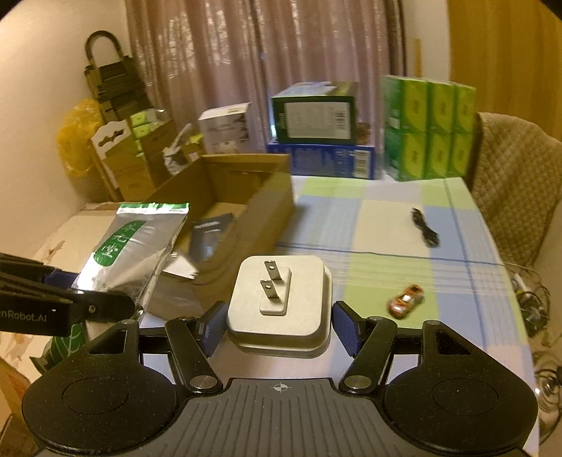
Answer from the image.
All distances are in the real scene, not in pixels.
[request] Based on this photo, what's the distance between the spot at pixel (x=363, y=194) and the spot at pixel (x=201, y=258)?
[reply] 395mm.
[request] Based on this photo, what's the distance between the spot at pixel (x=75, y=197) and the spot at pixel (x=422, y=289)?
[reply] 1950mm.
[request] Based on this photo, what's the distance between the spot at pixel (x=244, y=26) and the spot at pixel (x=358, y=243)?
[reply] 1533mm.
[request] If I'm looking through this camera, how far away is the spot at pixel (x=358, y=243)?
[reply] 469mm.
[request] Camera distance of the spot at pixel (x=244, y=26)?
[reply] 1179mm.
